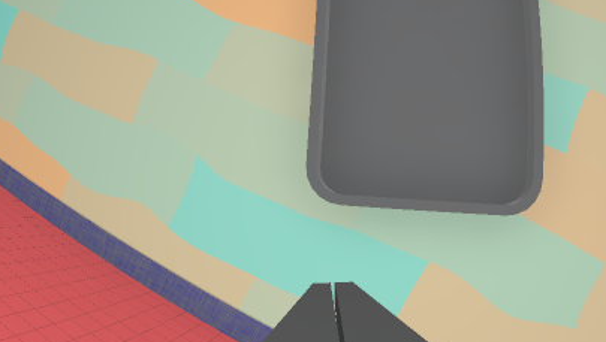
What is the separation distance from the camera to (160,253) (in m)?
0.349

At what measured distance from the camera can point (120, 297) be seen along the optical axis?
0.889 metres

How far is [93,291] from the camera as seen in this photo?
2.792 ft

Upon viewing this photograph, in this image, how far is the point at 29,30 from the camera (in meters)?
0.392

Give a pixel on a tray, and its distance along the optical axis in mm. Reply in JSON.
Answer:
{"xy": [427, 67], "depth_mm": 318}

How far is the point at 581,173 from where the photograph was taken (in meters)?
0.296

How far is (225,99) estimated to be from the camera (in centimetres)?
34.7

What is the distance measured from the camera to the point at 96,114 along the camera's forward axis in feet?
1.209

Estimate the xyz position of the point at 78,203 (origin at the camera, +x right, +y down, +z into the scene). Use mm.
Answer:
(-188, 28, 366)

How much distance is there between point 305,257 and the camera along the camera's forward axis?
32.8cm

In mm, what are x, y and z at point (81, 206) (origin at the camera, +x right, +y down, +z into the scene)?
(-184, 30, 366)
